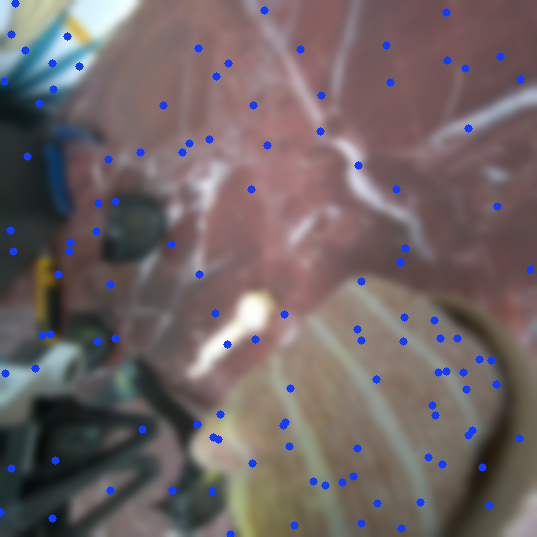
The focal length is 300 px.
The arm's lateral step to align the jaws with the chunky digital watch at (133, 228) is 0.177 m left.
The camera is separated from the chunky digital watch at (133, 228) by 0.310 m.
